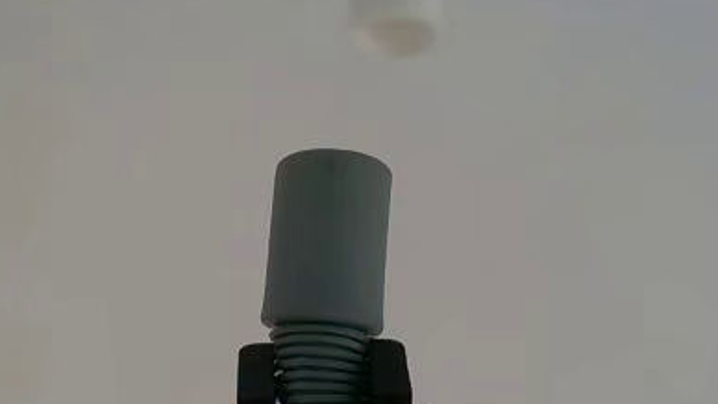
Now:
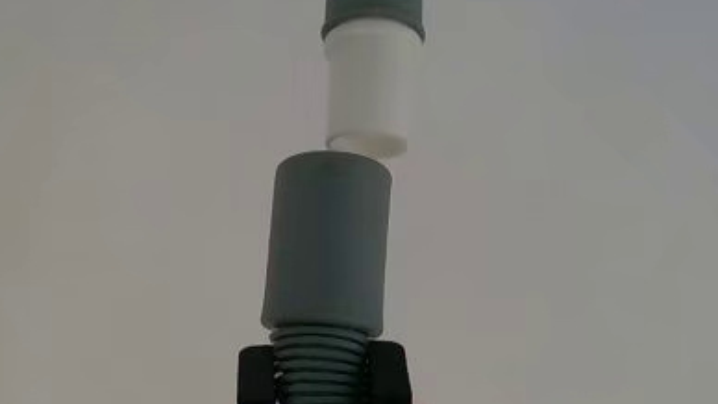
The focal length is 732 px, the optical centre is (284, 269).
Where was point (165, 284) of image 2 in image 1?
[175, 238]
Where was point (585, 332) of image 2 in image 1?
[614, 277]
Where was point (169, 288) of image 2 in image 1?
[179, 242]
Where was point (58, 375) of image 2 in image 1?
[67, 335]
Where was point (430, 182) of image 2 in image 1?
[448, 125]
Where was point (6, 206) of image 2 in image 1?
[8, 161]
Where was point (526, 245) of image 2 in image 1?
[550, 188]
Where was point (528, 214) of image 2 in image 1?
[552, 154]
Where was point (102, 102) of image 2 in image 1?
[104, 50]
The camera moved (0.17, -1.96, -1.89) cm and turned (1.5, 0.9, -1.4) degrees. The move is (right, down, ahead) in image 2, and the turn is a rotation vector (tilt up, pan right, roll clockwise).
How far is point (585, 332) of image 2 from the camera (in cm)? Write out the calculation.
Same point in image 1: (614, 277)
Lens distortion: small
With the camera's turn undone = (614, 277) rotated by (-1.5, -0.9, 1.4) degrees = (600, 304)
Shift in y = 304 - 332 = -28 px
Pixels from centre = 304 - 269 = 35 px
Depth = (focal length * move down - pixels from centre * move ahead) / shift = (732 * (-1.96) - 35 * (-1.89)) / (-28) = (-1434.72 - (-66.15)) / (-28) = -1368.57 / (-28) = 48.9 cm
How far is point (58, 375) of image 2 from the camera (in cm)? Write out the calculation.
Same point in image 1: (67, 335)
Lens distortion: small
With the camera's turn undone = (67, 335) rotated by (-1.5, -0.9, 1.4) degrees = (52, 349)
Shift in y = 349 - 375 = -26 px
Pixels from centre = 349 - 269 = 80 px
Depth = (focal length * move down - pixels from centre * move ahead) / shift = (732 * (-1.96) - 80 * (-1.89)) / (-26) = (-1434.72 - (-151.2)) / (-26) = -1283.52 / (-26) = 49.4 cm
